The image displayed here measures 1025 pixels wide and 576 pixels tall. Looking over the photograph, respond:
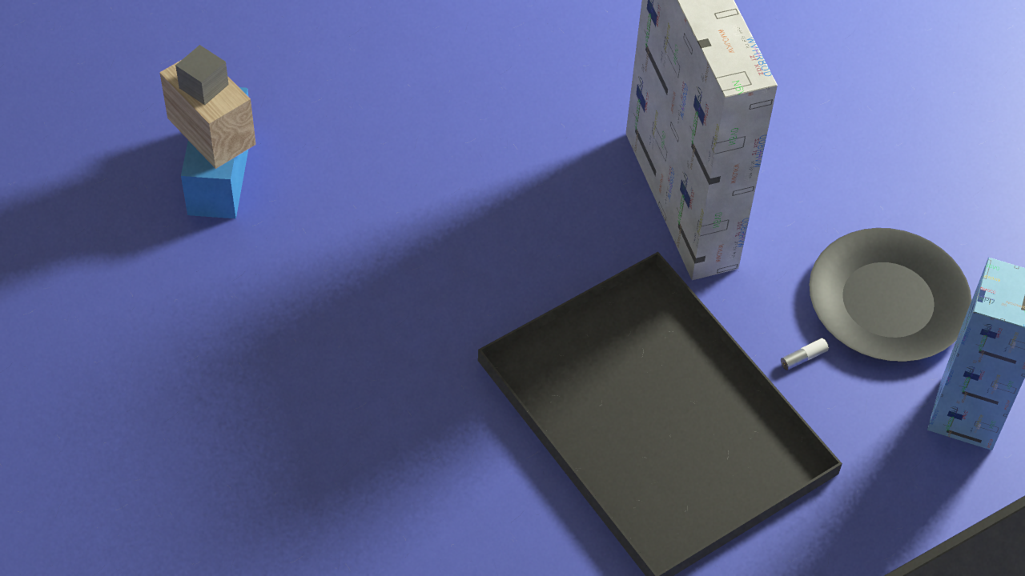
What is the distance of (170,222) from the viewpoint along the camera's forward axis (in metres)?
2.140

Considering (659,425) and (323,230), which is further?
(323,230)

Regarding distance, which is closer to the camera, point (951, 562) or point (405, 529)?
point (951, 562)

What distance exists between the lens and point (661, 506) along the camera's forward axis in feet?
6.426

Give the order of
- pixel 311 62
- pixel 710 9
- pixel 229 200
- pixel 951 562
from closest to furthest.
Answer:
pixel 951 562 → pixel 710 9 → pixel 229 200 → pixel 311 62

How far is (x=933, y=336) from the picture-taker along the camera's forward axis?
2.073 metres

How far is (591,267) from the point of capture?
83.58 inches

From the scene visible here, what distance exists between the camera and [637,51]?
6.927ft

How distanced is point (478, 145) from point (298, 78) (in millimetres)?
222

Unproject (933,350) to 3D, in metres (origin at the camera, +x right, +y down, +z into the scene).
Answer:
(0.430, 0.063, 2.058)

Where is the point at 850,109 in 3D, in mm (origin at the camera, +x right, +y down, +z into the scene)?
(379, -201, 2259)

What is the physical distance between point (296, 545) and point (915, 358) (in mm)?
654

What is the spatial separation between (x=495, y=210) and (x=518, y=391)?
23.3cm

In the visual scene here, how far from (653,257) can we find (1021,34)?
0.559 meters

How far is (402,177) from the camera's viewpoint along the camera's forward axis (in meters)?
2.184

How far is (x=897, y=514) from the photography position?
6.447 feet

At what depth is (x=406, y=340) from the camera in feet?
6.769
